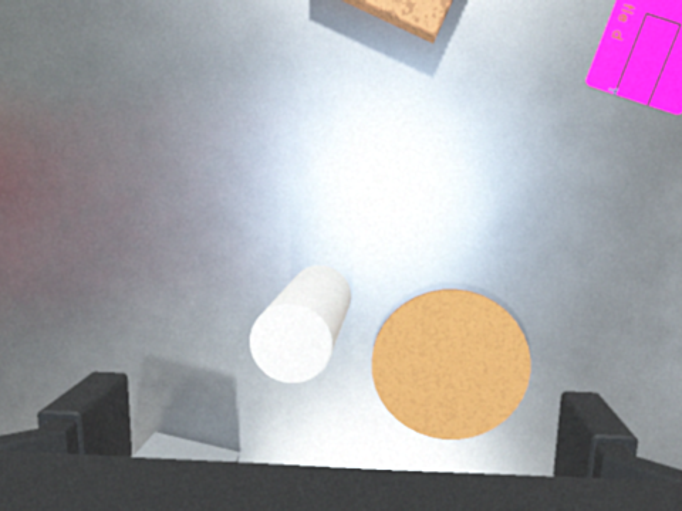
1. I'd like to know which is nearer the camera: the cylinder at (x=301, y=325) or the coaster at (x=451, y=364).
The cylinder
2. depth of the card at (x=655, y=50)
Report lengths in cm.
27.7 centimetres
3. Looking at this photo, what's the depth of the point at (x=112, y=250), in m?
0.334 metres
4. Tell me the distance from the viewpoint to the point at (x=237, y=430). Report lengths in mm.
346 millimetres
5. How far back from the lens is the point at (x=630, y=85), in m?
0.281 metres
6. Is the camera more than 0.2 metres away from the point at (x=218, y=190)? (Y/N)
Y
